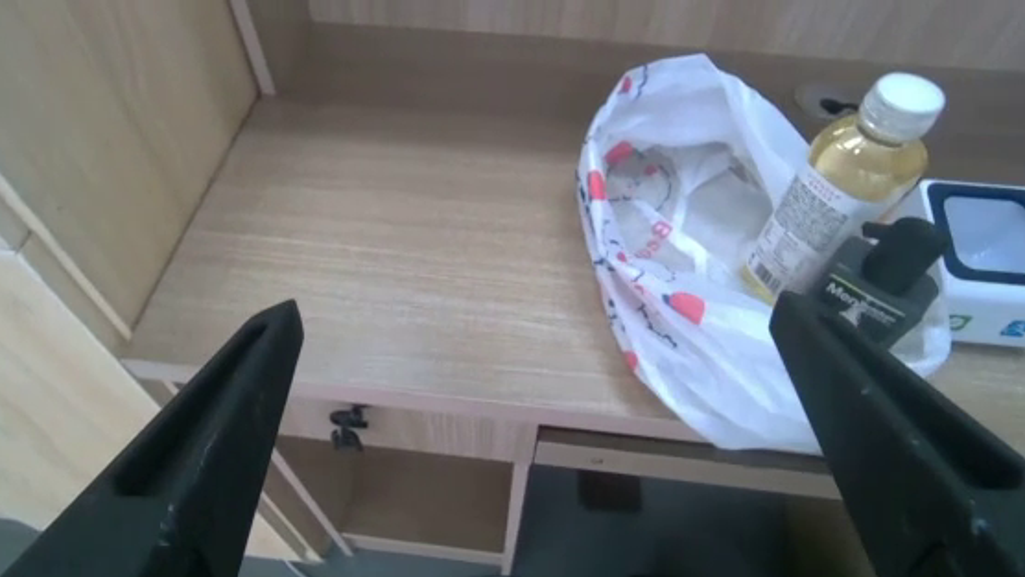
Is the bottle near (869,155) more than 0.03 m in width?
yes
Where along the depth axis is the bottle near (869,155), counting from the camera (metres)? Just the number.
0.362
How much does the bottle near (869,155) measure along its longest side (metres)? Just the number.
0.176
